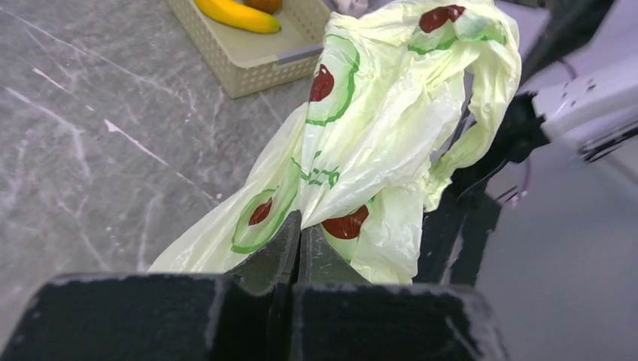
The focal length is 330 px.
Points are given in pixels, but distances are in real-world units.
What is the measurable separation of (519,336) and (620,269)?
328 mm

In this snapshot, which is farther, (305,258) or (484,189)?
(484,189)

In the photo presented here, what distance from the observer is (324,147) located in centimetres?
13.8

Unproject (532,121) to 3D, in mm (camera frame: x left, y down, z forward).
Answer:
(-315, -90, 474)

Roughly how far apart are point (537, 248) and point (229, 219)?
608 mm

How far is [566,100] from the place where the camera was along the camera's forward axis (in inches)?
17.64

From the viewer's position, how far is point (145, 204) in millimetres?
389

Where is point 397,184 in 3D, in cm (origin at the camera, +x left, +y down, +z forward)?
(-3.3, 0.1, 13.4)

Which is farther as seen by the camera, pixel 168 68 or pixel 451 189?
pixel 451 189

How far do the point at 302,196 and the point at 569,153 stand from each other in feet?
2.77

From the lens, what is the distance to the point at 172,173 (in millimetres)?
416

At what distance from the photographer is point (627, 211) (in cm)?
71.9

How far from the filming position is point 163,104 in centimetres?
45.3

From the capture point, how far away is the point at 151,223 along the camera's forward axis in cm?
38.2

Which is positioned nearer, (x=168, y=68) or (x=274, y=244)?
(x=274, y=244)

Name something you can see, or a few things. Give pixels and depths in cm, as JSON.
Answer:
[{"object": "plastic bag", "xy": [376, 135], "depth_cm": 13.3}, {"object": "tray", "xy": [256, 71], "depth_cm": 45.7}]

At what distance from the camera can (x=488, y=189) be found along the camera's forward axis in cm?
59.4

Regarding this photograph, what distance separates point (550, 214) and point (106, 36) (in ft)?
2.70
